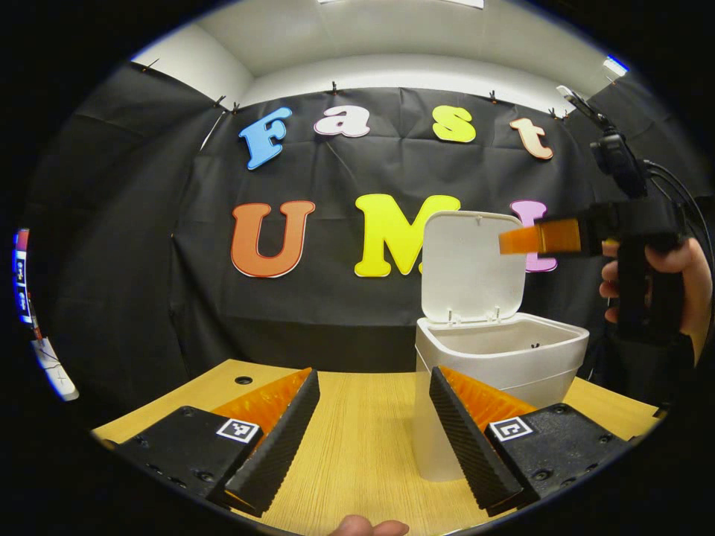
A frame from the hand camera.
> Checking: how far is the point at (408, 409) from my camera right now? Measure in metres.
Maybe 0.441m.
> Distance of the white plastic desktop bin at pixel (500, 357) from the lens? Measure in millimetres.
Looks like 153mm.
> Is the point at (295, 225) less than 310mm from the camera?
Nope
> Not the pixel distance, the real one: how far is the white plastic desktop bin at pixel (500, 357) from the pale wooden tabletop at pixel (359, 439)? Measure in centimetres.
It's about 35.2cm.
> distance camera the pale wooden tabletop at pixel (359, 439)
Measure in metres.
Roughly 0.333m from the viewpoint.
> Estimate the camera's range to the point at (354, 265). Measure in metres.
0.696m from the camera.
